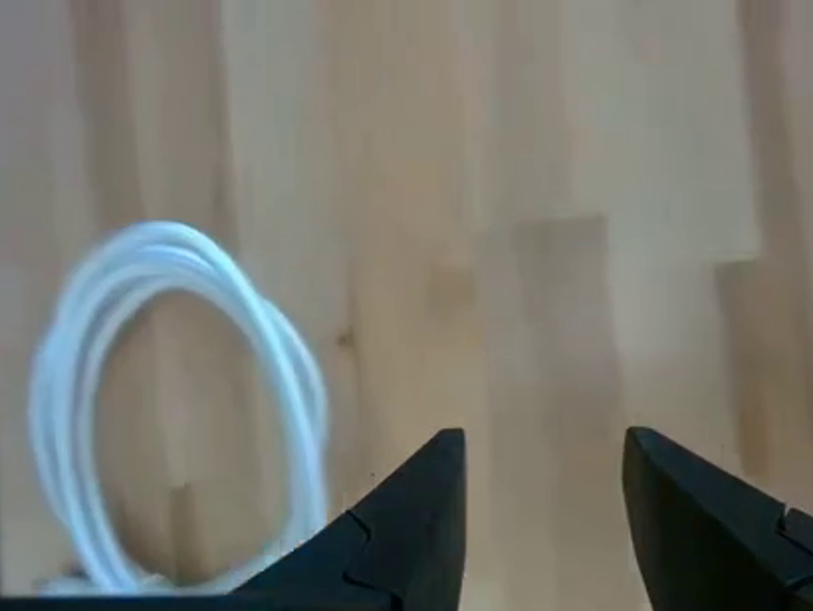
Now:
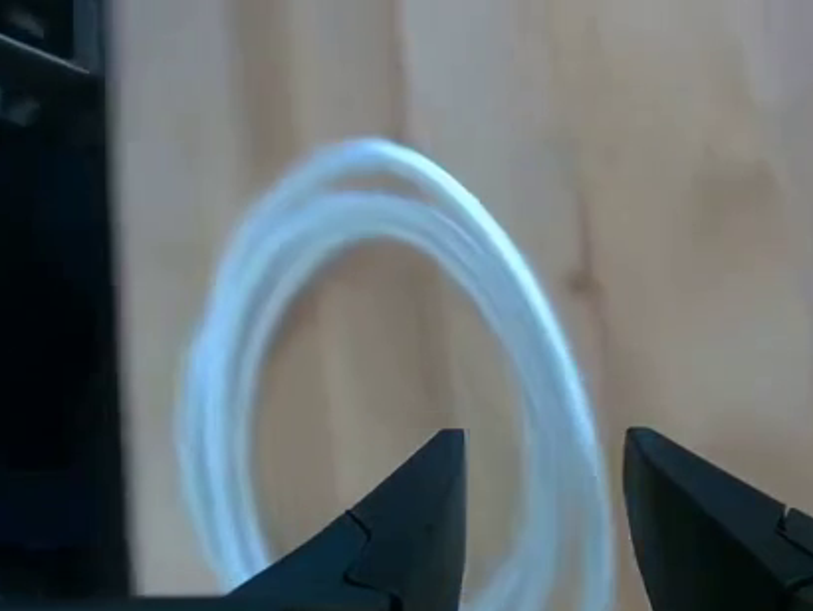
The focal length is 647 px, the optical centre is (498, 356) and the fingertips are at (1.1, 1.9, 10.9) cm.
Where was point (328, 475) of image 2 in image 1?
[159, 459]
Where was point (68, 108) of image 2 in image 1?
out of view
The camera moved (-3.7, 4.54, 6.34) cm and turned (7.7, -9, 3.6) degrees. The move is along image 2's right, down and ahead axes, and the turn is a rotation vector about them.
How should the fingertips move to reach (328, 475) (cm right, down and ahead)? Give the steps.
In image 1: (159, 459)
Lens distortion: small
With the camera's turn undone = (159, 459) rotated by (-7.7, 9, -3.6) degrees = (281, 558)
Parallax in y = 558 - 475 = 83 px
Pixels from centre = 558 - 356 = 202 px
Depth = (focal length × move down - pixels from centre × move ahead) / parallax = (647 × 4.54 - 202 × 6.34) / 83 = (2937.38 - 1280.68) / 83 = 1656.7 / 83 = 20.0 cm
Right of the camera = (x - centre x) × depth / focal length = (328 - 498) × 20.0 / 647 = -5.3 cm
Down from the camera = (y - centre y) × depth / focal length = (475 - 356) × 20.0 / 647 = 3.7 cm
Offset = (right, down, depth) - fingertips = (-5.3, 3.7, 20.0) - (1.1, 1.9, 10.9) = (-6.4, 1.8, 9.1) cm
Between the fingers? no
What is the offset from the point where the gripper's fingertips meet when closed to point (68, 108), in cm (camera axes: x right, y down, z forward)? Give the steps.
In image 1: out of view, so can't triangulate
Depth by eye ≈ 26.0 cm
Right of the camera ≈ -17.5 cm
Down from the camera ≈ -10.1 cm
Offset = (right, down, depth) - fingertips = (-17.5, -10.1, 26.0) - (1.1, 1.9, 10.9) = (-18.6, -12.0, 15.1) cm
Between the fingers? no
